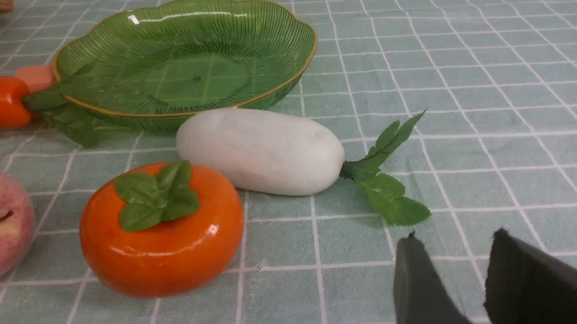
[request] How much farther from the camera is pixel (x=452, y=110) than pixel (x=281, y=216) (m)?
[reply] 0.088
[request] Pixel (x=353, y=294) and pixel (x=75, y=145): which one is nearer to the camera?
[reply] pixel (x=353, y=294)
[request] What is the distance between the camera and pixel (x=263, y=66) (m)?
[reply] 0.437
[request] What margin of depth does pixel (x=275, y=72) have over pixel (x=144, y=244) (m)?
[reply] 0.221
